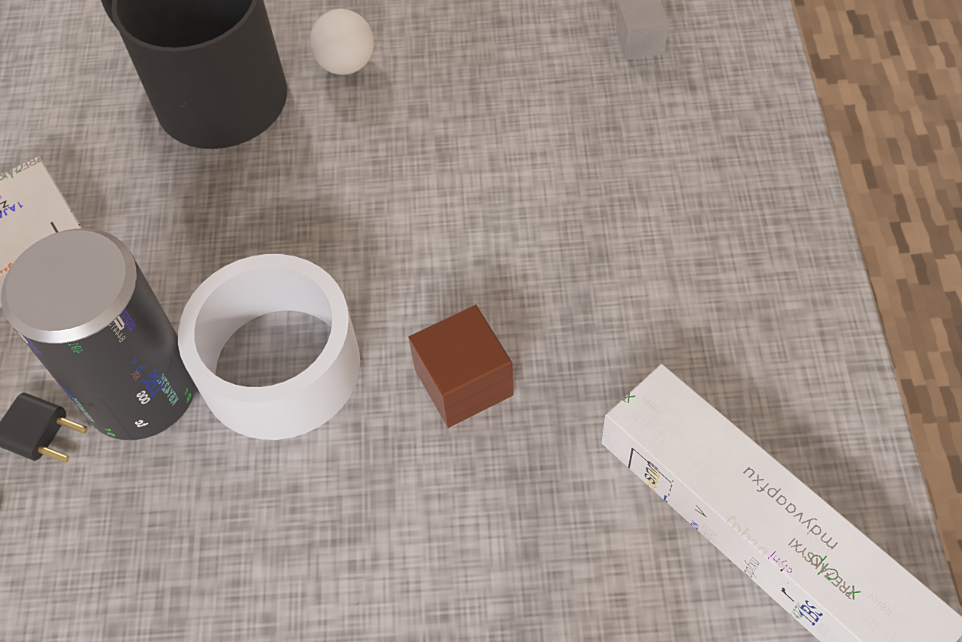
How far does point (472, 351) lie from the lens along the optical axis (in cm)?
60.3

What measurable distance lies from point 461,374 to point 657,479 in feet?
0.39

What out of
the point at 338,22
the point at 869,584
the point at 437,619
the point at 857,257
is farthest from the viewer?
the point at 338,22

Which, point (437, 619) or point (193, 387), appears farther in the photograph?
point (193, 387)

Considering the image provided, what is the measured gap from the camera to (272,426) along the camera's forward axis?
2.010ft

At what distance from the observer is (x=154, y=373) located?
1.924ft

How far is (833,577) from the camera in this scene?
1.761 feet

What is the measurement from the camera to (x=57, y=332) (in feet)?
1.73

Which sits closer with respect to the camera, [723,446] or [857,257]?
[723,446]

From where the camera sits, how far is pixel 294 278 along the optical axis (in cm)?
63.5

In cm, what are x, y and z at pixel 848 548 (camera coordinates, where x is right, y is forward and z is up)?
(18.0, 54.4, -11.1)

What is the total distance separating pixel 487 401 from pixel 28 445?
25.5cm

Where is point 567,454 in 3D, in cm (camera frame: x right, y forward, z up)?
(4.8, 61.6, -7.4)

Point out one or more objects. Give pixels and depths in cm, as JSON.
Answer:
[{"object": "can", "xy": [99, 332], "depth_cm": 53.2}, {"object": "ball", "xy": [341, 41], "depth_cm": 72.9}]

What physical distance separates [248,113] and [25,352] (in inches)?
7.98

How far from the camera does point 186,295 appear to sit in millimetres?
678

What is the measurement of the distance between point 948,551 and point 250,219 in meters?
1.14

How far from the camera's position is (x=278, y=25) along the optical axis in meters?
0.79
